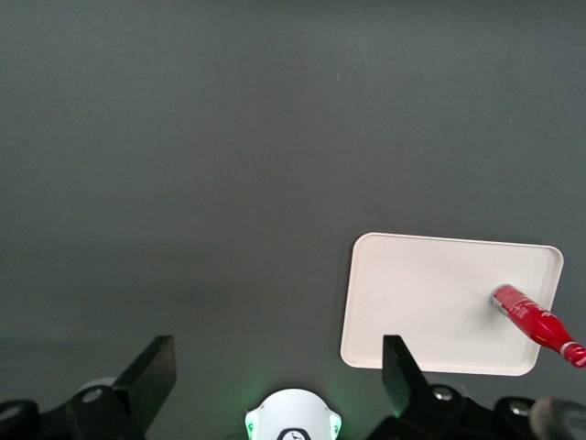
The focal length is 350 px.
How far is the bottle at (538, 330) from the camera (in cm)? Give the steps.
Real size ~ 4.9 cm
Edges: (532, 340), (550, 314)
Size in the image = sqrt((550 - 532)**2 + (340 - 314)**2) = 32 px
Depth = focal length * real size / size in the image = 350 * 4.9 / 32 = 53.6 cm
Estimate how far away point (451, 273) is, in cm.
62.7
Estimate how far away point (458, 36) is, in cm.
53.2
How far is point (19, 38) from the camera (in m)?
0.518
